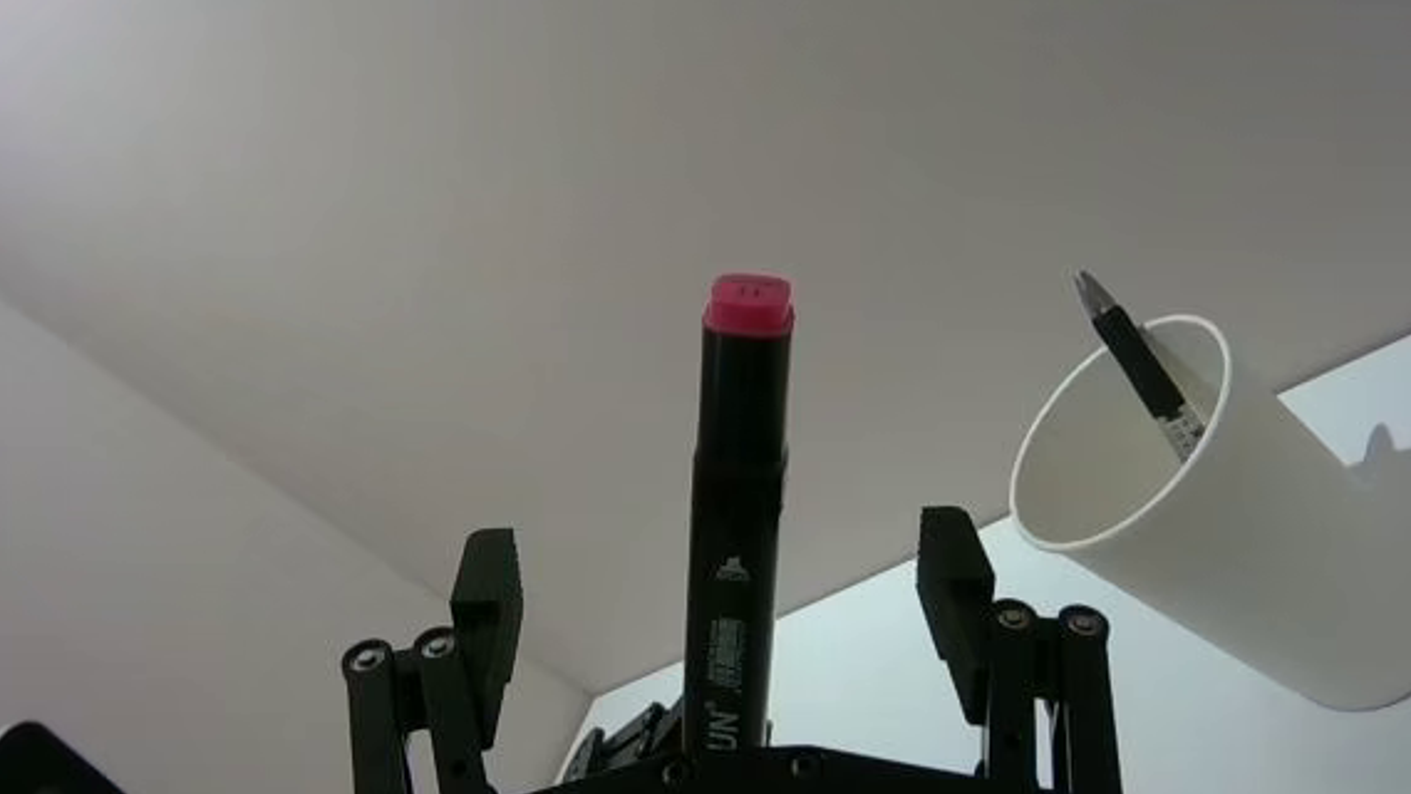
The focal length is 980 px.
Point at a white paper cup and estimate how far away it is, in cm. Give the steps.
Position in the image: (1251, 542)
Endpoints: (1161, 611), (1328, 452)
Apparent size = √((1328 − 1161)² + (611 − 452)²) = 231 px
Physical size ≈ 6.8 cm
Distance from the camera = focal length × physical size / apparent size = 980 × 6.8 / 231 = 28.8 cm
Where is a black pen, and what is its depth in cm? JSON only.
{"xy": [1156, 388], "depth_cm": 32.2}
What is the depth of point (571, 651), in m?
0.94
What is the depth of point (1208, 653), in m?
0.37
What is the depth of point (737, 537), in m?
0.16
